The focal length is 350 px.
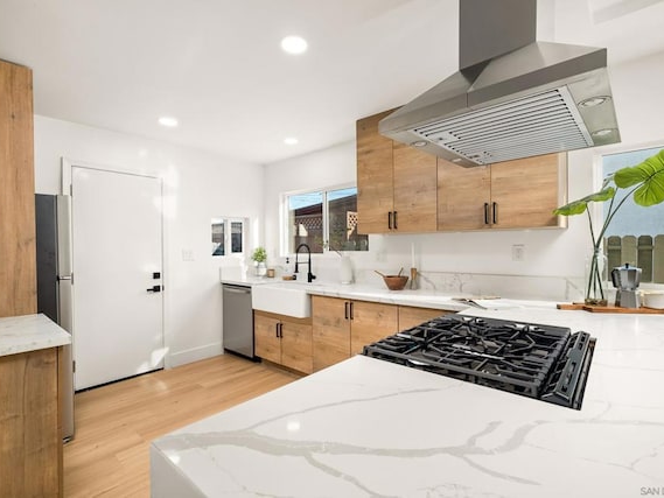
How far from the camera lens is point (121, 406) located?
294cm

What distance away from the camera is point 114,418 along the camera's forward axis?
2.75 m

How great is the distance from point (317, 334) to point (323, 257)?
3.50ft

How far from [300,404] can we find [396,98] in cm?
245

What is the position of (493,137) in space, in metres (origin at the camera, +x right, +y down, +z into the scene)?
(0.63, -0.44, 1.38)

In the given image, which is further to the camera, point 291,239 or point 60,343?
point 291,239

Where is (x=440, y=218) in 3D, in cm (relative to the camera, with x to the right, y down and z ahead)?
(83, -23, 267)

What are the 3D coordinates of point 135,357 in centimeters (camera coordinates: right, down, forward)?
(-193, 107, 356)

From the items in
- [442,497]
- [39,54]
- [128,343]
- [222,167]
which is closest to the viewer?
[442,497]

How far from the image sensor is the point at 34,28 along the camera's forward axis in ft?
6.13

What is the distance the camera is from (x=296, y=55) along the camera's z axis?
2083 mm

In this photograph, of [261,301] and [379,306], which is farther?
[261,301]

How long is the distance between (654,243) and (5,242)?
12.7 ft

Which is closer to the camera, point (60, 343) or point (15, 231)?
point (60, 343)

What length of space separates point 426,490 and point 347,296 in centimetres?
239

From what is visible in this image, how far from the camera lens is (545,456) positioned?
567 millimetres

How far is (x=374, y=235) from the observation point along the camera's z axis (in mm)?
3464

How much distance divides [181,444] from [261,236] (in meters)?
4.13

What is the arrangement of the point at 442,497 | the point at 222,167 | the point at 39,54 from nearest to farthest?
the point at 442,497 < the point at 39,54 < the point at 222,167

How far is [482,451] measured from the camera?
0.58 meters

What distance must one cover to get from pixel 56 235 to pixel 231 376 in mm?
1938

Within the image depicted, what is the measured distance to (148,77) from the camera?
2.36 meters

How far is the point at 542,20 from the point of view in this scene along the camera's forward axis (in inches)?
64.2
